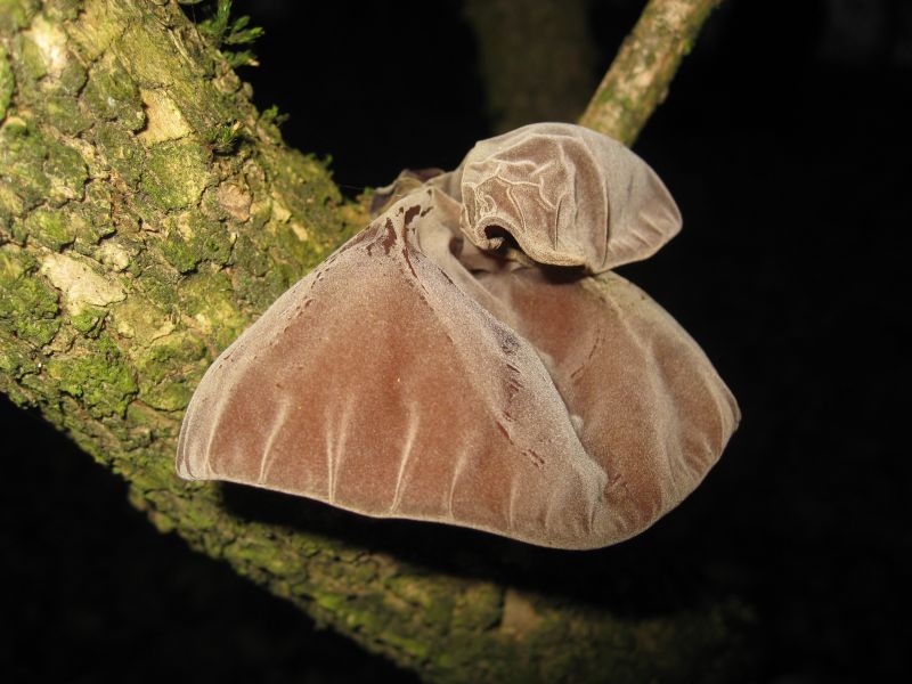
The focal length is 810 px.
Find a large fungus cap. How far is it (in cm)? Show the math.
Pixel: (478, 357)
Endpoints: (181, 430), (669, 316)
Apparent size = √((669 − 181)² + (430 − 316)²) = 501 px
True size ≈ 5.7 cm
Depth = focal length × true size / apparent size = 810 × 5.7 / 501 = 9.2 cm
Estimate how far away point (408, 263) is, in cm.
9.1
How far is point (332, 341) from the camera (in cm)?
8.8
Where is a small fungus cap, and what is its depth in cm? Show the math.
Pixel: (566, 198)
Endpoints: (456, 173), (680, 221)
Apparent size = √((680 − 456)² + (221 − 173)²) = 229 px
True size ≈ 2.8 cm
Depth = focal length × true size / apparent size = 810 × 2.8 / 229 = 9.9 cm
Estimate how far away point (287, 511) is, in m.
0.126
